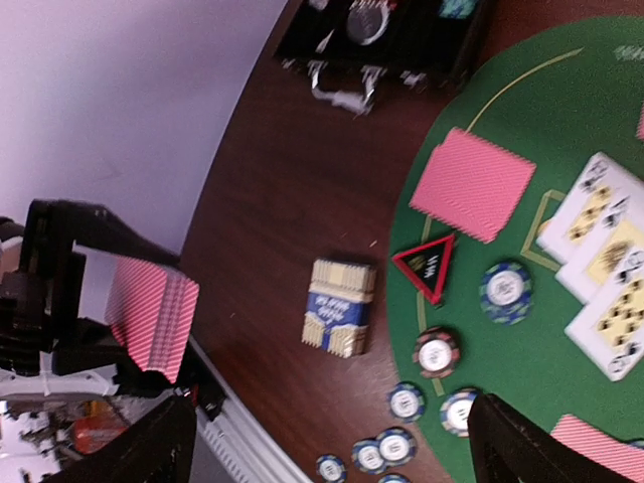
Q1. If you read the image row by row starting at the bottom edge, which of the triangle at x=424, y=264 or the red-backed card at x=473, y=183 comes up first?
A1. the triangle

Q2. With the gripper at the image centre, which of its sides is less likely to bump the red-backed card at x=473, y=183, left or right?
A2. left

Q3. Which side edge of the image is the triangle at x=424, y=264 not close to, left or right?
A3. left

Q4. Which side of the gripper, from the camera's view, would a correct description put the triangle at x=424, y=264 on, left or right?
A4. right

